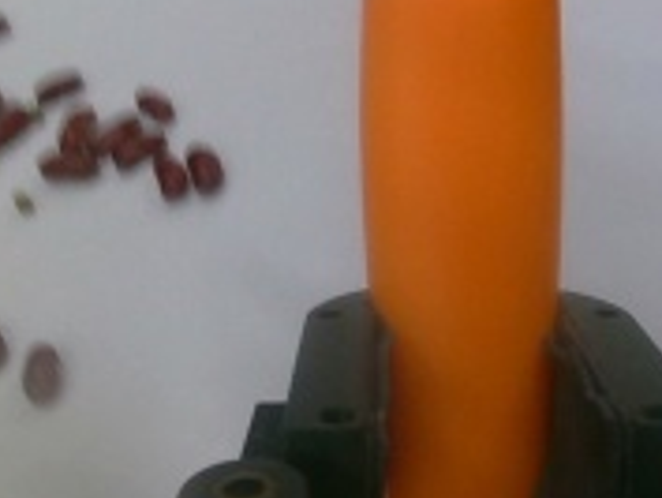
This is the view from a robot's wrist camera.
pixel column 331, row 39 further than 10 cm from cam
yes
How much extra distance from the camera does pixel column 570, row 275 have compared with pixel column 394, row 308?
10.3 cm
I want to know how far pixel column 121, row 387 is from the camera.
19.3 cm
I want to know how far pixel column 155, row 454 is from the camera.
18.2 cm
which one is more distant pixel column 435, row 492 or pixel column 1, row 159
pixel column 1, row 159
